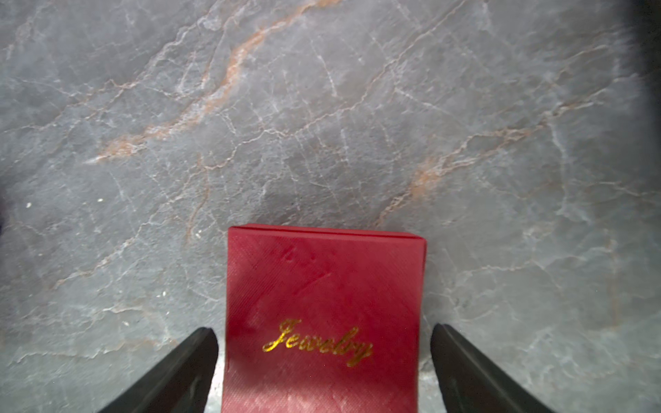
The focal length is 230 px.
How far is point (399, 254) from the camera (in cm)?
9.3
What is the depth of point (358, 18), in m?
0.117
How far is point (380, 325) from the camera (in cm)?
9.3
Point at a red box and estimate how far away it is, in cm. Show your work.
Location: (324, 290)
Edge pixels: (227, 318), (419, 325)
Span in the image = √((419 - 227)² + (325 - 318)²) = 192 px
True span ≈ 8.0 cm
Distance = focal length · true span / span in the image = 230 · 8.0 / 192 = 9.6 cm
